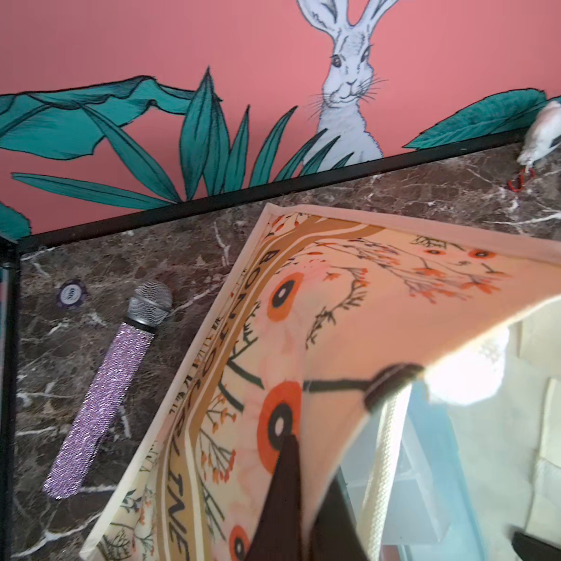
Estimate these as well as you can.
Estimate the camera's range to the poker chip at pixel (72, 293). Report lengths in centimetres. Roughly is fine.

Depth: 44cm.

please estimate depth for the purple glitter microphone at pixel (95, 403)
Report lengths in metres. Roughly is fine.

Somewhere near 0.37m.

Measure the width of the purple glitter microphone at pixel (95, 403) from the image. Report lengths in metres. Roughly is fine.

Probably around 0.04m.

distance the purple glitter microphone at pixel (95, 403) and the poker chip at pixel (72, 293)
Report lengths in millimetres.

Looks like 160mm.

